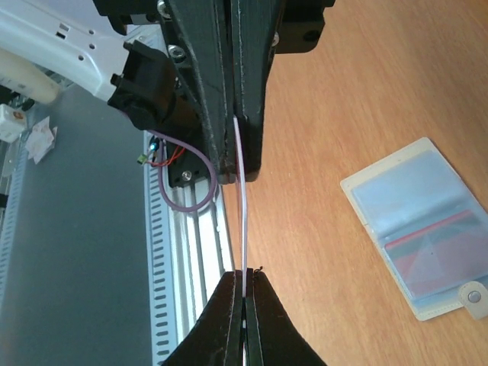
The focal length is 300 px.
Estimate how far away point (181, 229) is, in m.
0.423
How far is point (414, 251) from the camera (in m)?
0.289
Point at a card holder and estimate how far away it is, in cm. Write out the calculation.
Pixel: (424, 221)
Edge pixels: (381, 255), (476, 200)
Apparent size = √((476 − 381)² + (255 − 200)²) = 110 px
Actual size ≈ 10.2 cm
Depth = focal length × actual size / apparent size = 300 × 10.2 / 110 = 27.8 cm
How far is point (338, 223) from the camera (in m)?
0.337
